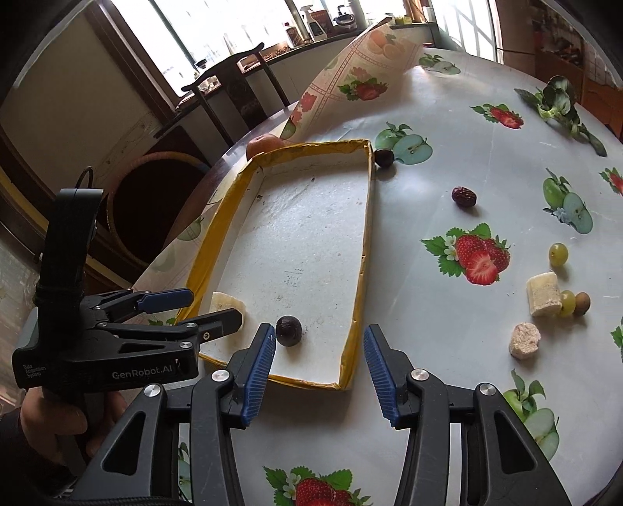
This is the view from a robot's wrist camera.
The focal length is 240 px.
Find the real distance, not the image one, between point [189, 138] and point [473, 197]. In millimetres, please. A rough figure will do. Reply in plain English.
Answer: A straight line from point [189, 138] to point [473, 197] would be 1322 mm long.
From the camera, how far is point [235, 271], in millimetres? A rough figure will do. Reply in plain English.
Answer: The estimated depth of point [235, 271] from the camera is 288 mm.
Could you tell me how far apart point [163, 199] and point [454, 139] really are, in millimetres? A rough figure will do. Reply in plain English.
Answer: Taking depth into account, point [163, 199] and point [454, 139] are 1442 mm apart.
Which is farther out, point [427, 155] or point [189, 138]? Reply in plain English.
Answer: Checking point [427, 155] against point [189, 138], the farther from the camera turns out to be point [189, 138].
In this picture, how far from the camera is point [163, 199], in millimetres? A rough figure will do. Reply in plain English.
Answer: Judging by eye, point [163, 199] is 1163 mm from the camera.
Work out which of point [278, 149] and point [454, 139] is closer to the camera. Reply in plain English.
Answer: In the comparison between point [278, 149] and point [454, 139], the closer to the camera is point [454, 139].
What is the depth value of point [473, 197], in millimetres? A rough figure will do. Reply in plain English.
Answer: The camera is separated from point [473, 197] by 212 mm.
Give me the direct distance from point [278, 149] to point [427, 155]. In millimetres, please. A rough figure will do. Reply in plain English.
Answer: Point [278, 149] and point [427, 155] sit about 215 mm from each other.
